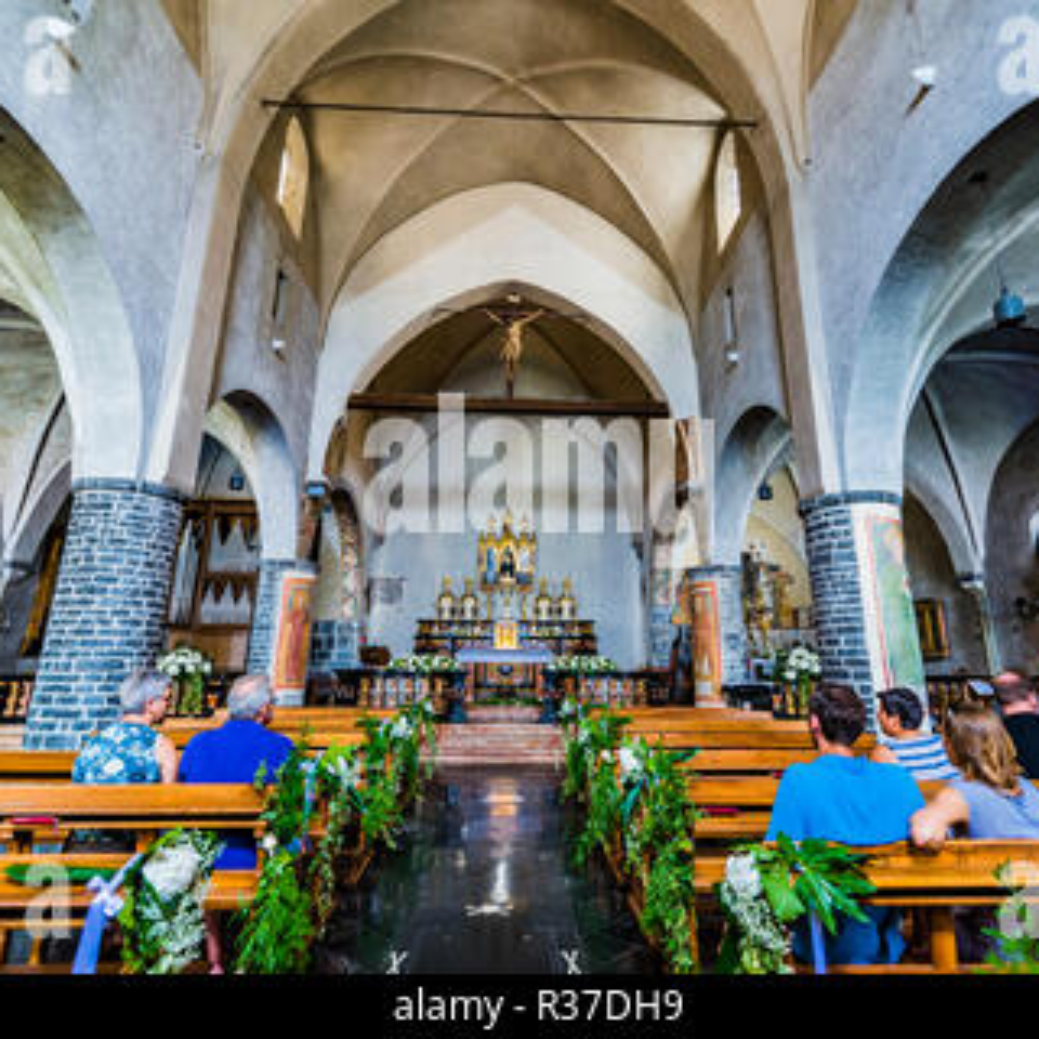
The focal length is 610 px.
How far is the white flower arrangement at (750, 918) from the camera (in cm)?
170.4
